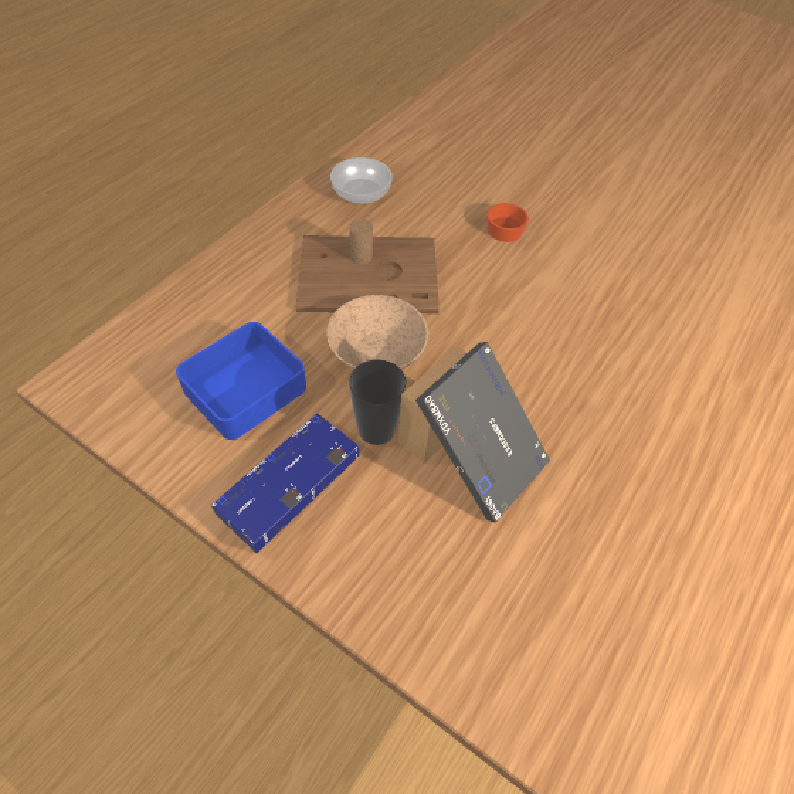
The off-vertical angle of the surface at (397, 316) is 44 degrees.
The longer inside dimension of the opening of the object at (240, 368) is 113mm.
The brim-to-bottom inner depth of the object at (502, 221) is 22mm.
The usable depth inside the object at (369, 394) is 90mm.
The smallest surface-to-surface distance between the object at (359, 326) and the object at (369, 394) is 28mm.
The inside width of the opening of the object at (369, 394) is 57mm.
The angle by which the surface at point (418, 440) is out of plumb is 0 degrees.
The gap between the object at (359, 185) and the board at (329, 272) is 68mm.
